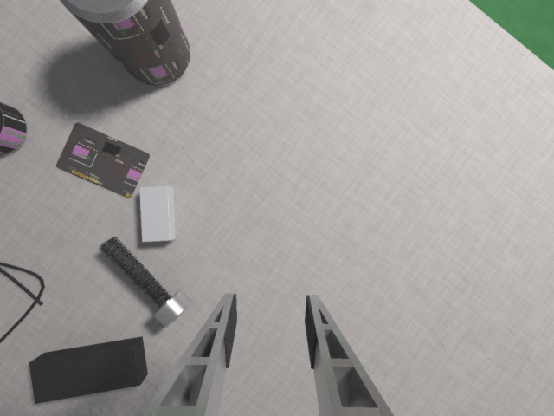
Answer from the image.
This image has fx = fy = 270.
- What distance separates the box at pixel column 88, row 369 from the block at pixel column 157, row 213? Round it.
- roughly 7 inches
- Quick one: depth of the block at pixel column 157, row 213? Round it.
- The block at pixel column 157, row 213 sits about 11 inches away.
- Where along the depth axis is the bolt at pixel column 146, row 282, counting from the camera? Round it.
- Close to 11 inches.
